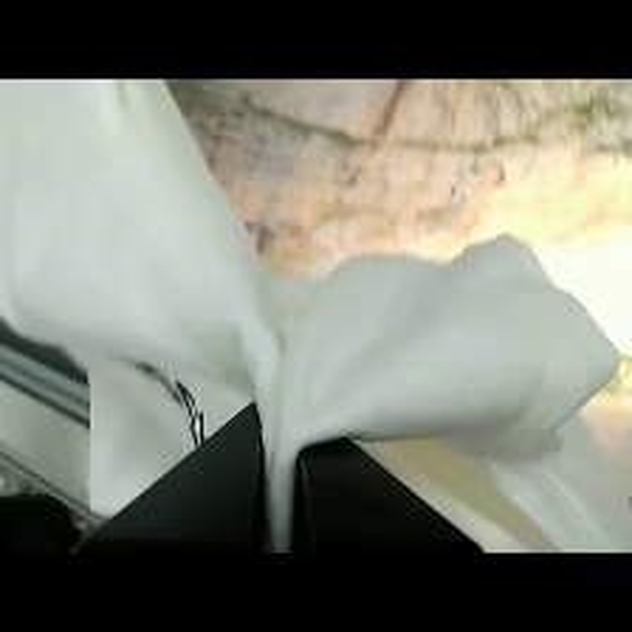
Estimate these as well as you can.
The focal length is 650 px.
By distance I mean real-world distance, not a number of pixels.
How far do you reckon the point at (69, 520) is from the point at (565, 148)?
Best guess: 60.2 centimetres.
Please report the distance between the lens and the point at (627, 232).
The point at (627, 232) sits about 47.8 centimetres away.
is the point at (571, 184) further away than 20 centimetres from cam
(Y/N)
Y.
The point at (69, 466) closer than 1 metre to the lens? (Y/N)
Y.
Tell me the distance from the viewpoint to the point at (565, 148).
It's 51.3 centimetres away.
